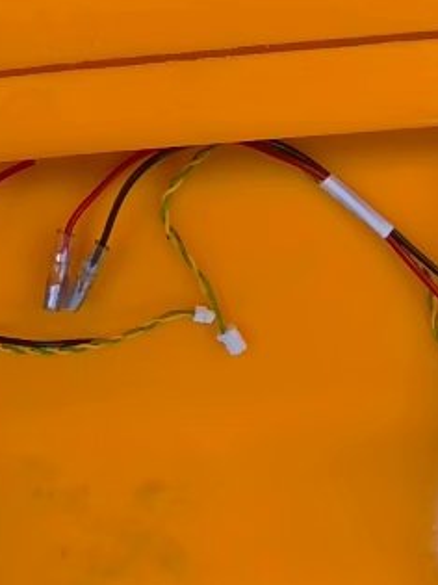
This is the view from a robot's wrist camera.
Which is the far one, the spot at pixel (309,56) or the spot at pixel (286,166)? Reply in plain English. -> The spot at pixel (286,166), by depth.
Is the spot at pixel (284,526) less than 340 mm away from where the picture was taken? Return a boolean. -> True
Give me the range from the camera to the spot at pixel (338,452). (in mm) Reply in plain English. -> Estimated at 235 mm.
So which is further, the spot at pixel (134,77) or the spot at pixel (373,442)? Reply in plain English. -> Looks like the spot at pixel (373,442).
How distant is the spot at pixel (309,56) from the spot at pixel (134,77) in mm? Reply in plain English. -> Somewhere around 31 mm.
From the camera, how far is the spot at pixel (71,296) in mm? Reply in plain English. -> That's 205 mm.
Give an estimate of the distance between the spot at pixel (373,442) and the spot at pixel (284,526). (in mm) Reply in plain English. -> It's about 41 mm.
